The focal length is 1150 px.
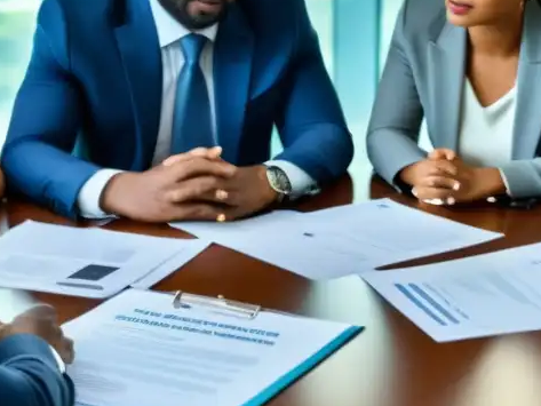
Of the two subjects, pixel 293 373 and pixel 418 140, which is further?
pixel 418 140

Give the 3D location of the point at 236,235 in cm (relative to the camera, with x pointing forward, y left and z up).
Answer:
(217, 6, -6)

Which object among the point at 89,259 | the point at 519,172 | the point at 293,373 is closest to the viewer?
the point at 293,373

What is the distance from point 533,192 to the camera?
2.42 m

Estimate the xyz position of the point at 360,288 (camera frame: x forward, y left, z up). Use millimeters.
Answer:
(1858, -146, -138)

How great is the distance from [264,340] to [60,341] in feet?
0.93

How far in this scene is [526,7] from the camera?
8.93ft

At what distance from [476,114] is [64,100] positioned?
0.96 metres

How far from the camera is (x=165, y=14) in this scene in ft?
8.82

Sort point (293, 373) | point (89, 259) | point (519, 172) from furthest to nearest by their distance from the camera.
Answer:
1. point (519, 172)
2. point (89, 259)
3. point (293, 373)

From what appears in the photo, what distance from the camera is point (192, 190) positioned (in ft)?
7.34

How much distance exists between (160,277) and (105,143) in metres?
0.85

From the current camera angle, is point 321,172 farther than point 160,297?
Yes

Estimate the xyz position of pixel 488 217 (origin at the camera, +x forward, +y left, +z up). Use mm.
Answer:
(2302, -438, -30)

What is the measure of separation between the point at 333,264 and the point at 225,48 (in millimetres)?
898

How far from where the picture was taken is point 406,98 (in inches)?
109

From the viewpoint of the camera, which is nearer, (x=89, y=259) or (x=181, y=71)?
(x=89, y=259)

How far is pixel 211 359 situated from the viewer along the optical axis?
1544 millimetres

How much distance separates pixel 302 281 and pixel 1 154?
910 millimetres

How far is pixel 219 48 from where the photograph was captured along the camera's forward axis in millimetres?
2711

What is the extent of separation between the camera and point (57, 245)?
2.09 metres

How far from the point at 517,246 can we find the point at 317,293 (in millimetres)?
465

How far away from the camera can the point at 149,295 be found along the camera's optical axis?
5.89 feet
